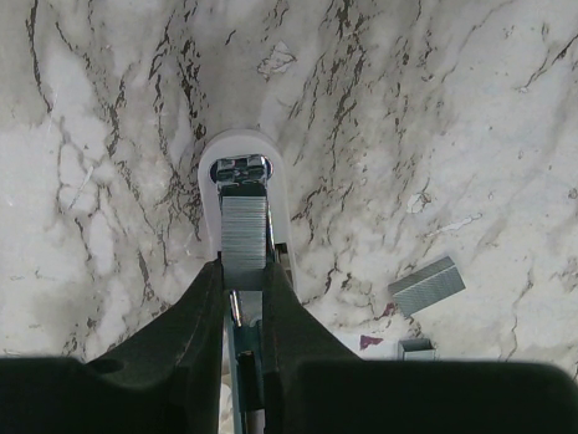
Tell me the distance from the camera to the spot at (68, 255). In mm, please. Leave out the unit.
167
Which is the far one, the spot at (379, 138) or the spot at (395, 376)?
spot at (379, 138)
Estimate the camera's range to the spot at (429, 67). In mm, please. Leave out the unit.
151
Depth to the spot at (568, 313), please. In mm, please. Leave out the unit.
202
Who is nearer to the camera, the spot at (330, 300) or the spot at (209, 55)?
spot at (209, 55)
